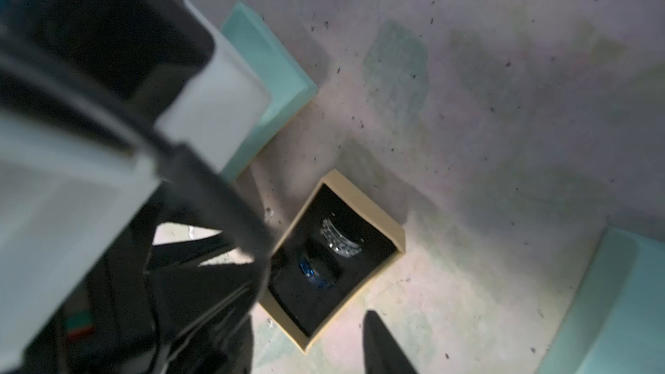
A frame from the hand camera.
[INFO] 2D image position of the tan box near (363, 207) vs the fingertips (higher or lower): higher
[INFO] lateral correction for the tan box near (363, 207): right
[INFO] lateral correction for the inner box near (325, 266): right
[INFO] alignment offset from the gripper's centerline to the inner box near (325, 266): 0.013 metres right and 0.031 metres down
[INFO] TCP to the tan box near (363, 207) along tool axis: 0.054 metres
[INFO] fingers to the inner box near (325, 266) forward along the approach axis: 0.055 metres
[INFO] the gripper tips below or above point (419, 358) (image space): above
